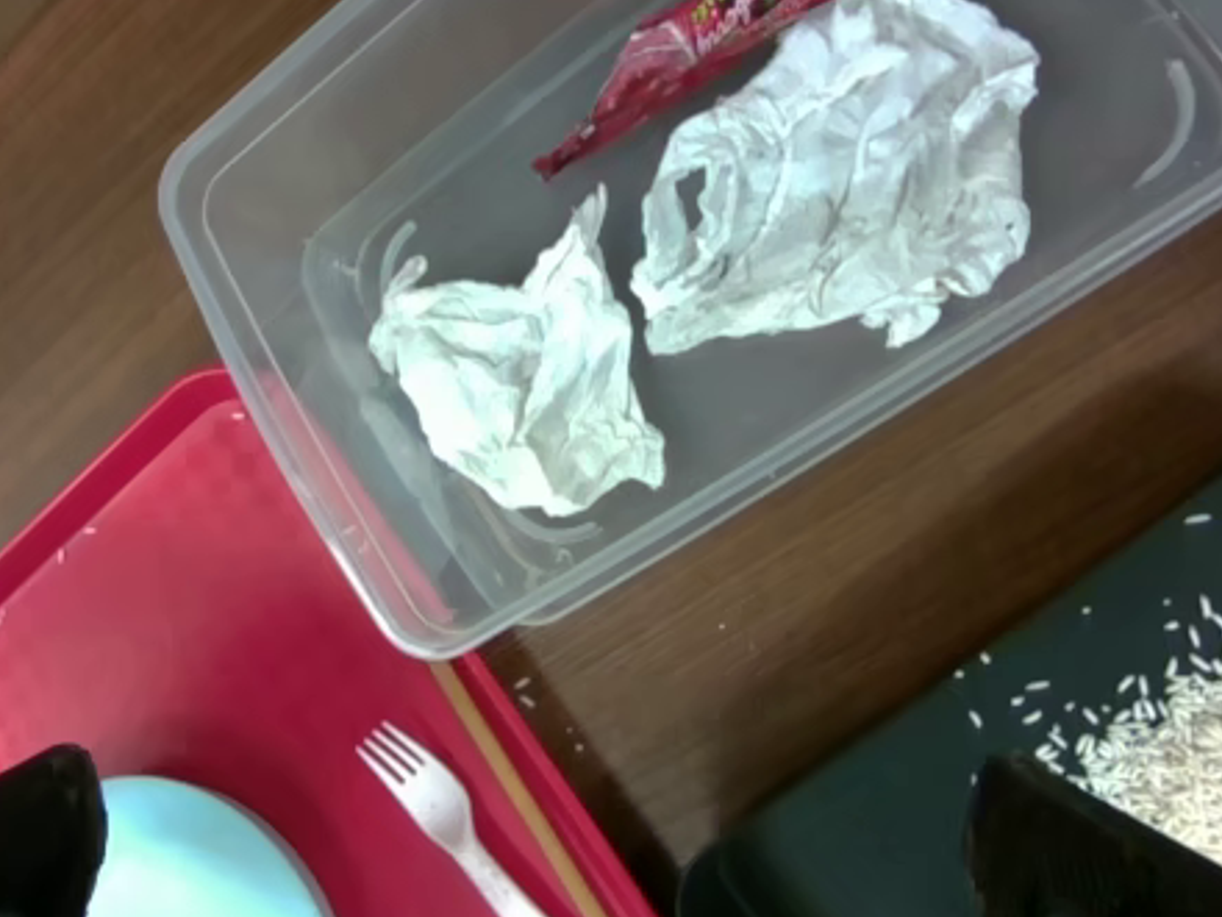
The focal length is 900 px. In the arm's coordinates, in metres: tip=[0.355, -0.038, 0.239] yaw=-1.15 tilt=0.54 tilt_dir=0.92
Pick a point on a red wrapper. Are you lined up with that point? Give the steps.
Red wrapper: pixel (692, 43)
Where the gripper would land: (723, 584)
Error right in the picture ≈ -0.007 m
Error up in the picture ≈ 0.192 m
Picture right, in the arm's axes = (cos(yaw), sin(yaw)) = (cos(-1.15), sin(-1.15)) = (0.408, -0.913)
Picture up, in the arm's axes = (-sin(yaw), cos(yaw)) = (0.913, 0.408)
Move = error right × picture right + error up × picture up = -0.007 × (0.408, -0.913) + 0.192 × (0.913, 0.408) = (0.172, 0.085) m
Goal = tip + move = (0.355, -0.038) + (0.172, 0.085) = (0.527, 0.047) m
Length of the move = √(0.172² + 0.085²) = 0.192 m
Lined up (within 0.02 m)? 0.192 ≥ 0.02, so no
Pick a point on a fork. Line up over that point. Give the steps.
Fork: pixel (420, 782)
Where the gripper would land: (723, 584)
Error right in the picture ≈ -0.119 m
Error up in the picture ≈ -0.083 m
Picture right, in the arm's axes = (cos(yaw), sin(yaw)) = (cos(-1.15), sin(-1.15)) = (0.408, -0.913)
Picture up, in the arm's axes = (-sin(yaw), cos(yaw)) = (0.913, 0.408)
Move = error right × picture right + error up × picture up = -0.119 × (0.408, -0.913) + (-0.083) × (0.913, 0.408) = (-0.124, 0.075) m
Goal = tip + move = (0.355, -0.038) + (-0.124, 0.075) = (0.231, 0.037) m
Length of the move = √((-0.124)² + 0.075²) = 0.145 m
Lined up before moving (within 0.02 m)? 0.145 ≥ 0.02, so no
